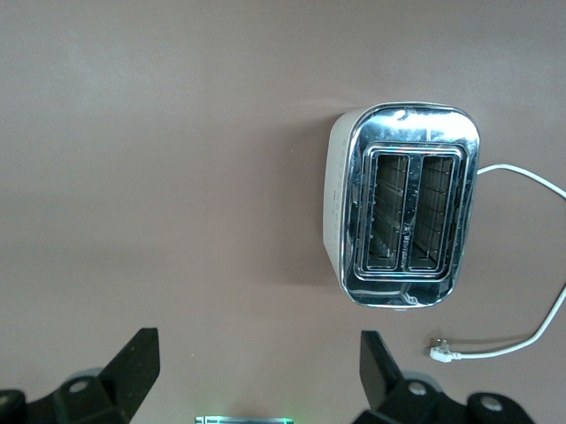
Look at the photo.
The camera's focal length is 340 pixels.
Q: Which is closer: the toaster, the spot at 51,357?
A: toaster
